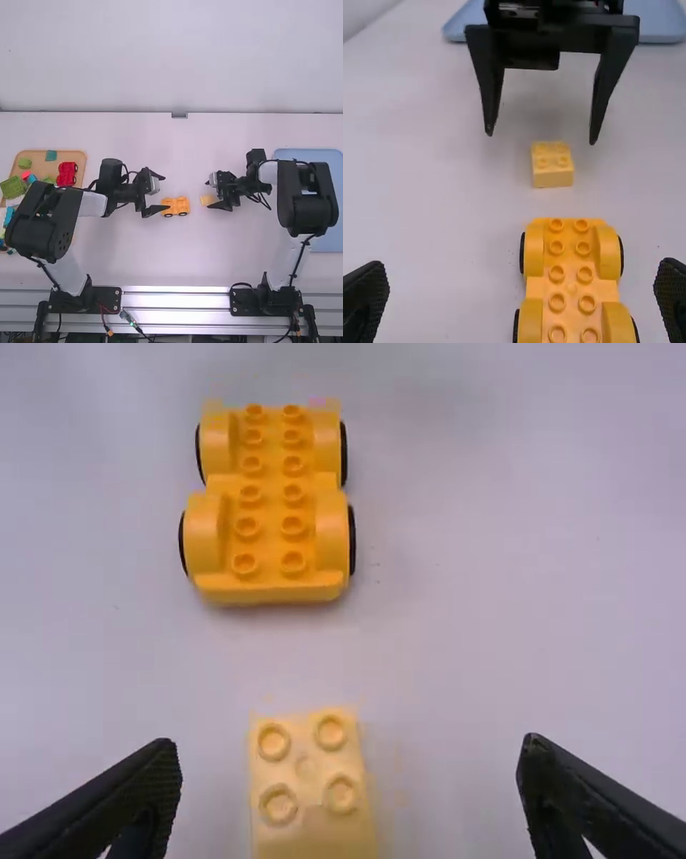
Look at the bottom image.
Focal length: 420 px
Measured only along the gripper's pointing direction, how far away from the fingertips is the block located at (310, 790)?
0.9 centimetres
